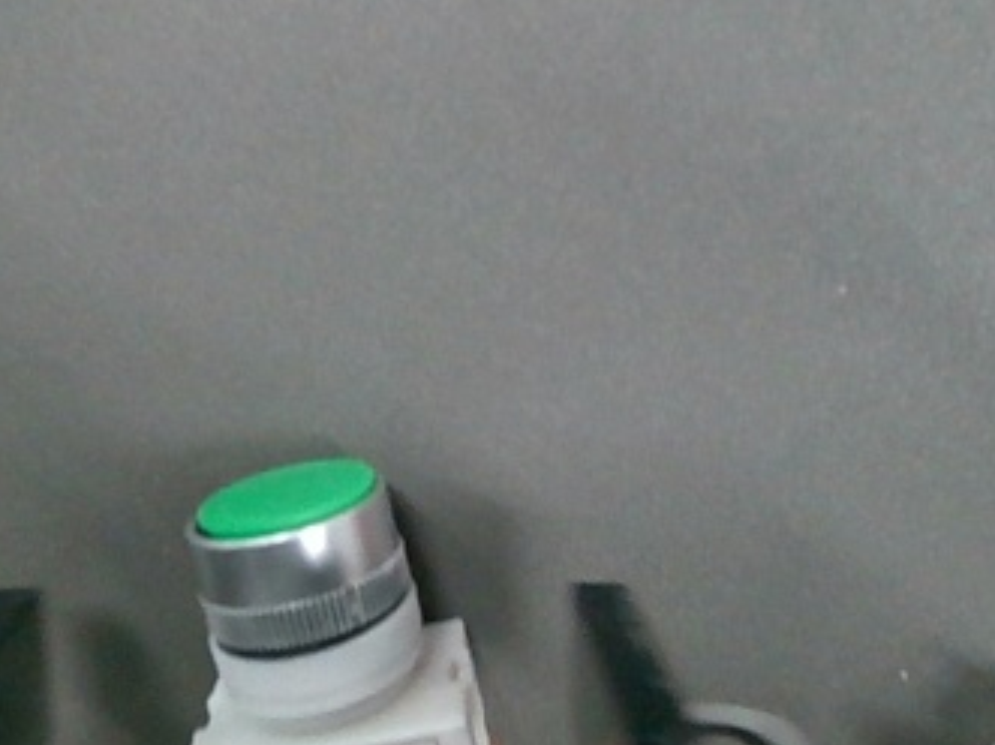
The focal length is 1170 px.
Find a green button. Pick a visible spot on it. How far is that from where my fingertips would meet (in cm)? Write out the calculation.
Where the fingertips would meet: pixel (311, 684), depth ≈ 16.4 cm
Green button: pixel (287, 500), depth ≈ 14.8 cm
Ahead = object depth - fingertip depth = 14.8 - 16.4 = -1.6 cm
Right of the fingertips ≈ -0.2 cm
Down from the fingertips ≈ -3.0 cm
Distance = √(ahead² + right² + down²) = √((-1.6)² + (-0.2)² + (-3.0)²) = 3.4 cm
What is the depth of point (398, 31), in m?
0.16
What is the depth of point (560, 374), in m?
0.16
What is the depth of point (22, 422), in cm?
16.7
